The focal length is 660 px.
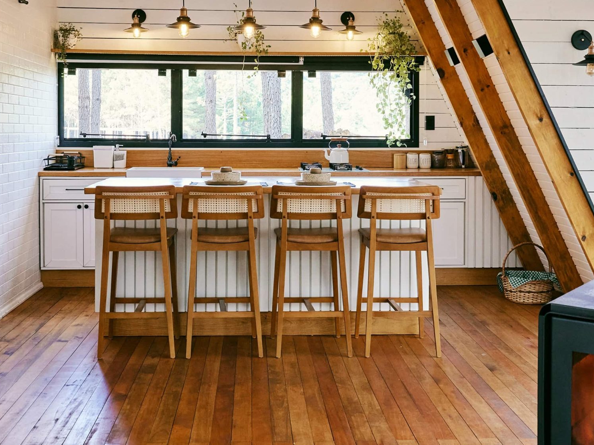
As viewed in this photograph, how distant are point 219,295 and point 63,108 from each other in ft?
10.0

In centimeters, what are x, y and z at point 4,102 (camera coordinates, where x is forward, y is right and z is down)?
(475, -215, -88)

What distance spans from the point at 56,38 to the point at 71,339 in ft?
10.5

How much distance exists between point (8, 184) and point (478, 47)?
11.4 feet

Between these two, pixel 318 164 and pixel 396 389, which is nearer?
pixel 396 389

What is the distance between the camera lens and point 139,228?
160 inches

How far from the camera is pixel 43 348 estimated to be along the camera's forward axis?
13.1 feet

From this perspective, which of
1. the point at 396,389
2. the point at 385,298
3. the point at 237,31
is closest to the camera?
the point at 396,389

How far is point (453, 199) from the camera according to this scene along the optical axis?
5828mm

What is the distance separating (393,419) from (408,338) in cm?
135

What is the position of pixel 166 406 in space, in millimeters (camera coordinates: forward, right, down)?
(3119, -626, 881)

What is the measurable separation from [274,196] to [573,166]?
1.74 metres

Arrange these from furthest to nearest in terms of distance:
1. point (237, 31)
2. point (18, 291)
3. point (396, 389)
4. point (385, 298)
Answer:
1. point (237, 31)
2. point (18, 291)
3. point (385, 298)
4. point (396, 389)

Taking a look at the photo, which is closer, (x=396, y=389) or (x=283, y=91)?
(x=396, y=389)

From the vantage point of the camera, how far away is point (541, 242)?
209 inches

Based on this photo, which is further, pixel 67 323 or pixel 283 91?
pixel 283 91

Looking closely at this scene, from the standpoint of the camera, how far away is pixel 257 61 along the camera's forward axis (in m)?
6.32

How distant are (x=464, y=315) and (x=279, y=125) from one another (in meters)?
2.68

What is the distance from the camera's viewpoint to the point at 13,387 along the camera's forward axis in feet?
10.9

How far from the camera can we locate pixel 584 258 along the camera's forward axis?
454cm

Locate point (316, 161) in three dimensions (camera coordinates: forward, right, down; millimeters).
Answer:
(6455, 195, -600)

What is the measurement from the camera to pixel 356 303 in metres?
4.04

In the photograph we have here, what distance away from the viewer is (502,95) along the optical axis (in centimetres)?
446
